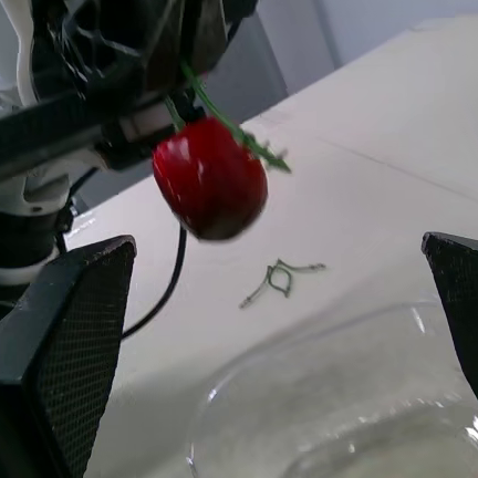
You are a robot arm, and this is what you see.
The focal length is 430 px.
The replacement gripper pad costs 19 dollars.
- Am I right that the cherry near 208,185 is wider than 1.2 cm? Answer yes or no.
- Yes
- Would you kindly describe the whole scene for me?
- A robotic arm holds a shiny round red fruit, which looks like a small tomato with a green stem, above a white surface. A loose piece of green stem lies on the surface, and a clear container sits in the foreground. Dark gripper jaws show at the left and right edges.
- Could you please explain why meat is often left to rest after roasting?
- Resting helps the meat keep its juices when it is sliced.
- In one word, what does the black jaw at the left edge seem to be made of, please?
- Plastic
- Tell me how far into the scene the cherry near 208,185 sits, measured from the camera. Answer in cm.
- 10.4 cm
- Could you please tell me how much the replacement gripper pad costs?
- 19 dollars
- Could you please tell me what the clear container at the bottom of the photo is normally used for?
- Holding food or other items
